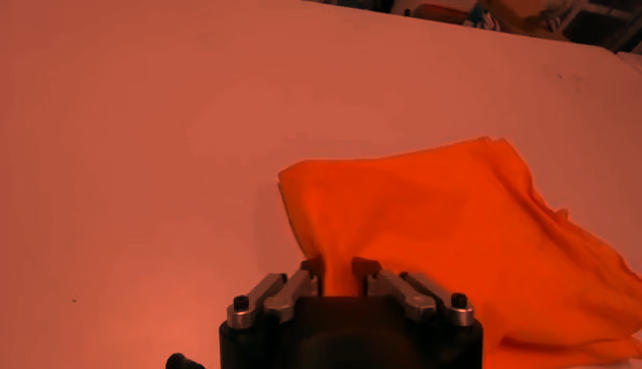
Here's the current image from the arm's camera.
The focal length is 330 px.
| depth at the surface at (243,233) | 9.4 inches |
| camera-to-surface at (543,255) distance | 11.6 inches |
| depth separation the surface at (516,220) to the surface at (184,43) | 2.0 inches |
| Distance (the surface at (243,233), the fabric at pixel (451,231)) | 7.0 inches |
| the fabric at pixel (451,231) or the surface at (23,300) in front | The surface at (23,300) |
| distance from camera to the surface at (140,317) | 7.4 inches |
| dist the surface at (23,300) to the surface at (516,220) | 14.8 inches |
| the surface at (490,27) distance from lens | 75.6 inches |
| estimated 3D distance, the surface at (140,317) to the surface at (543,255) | 12.7 inches |
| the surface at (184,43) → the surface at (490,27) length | 81.7 inches |
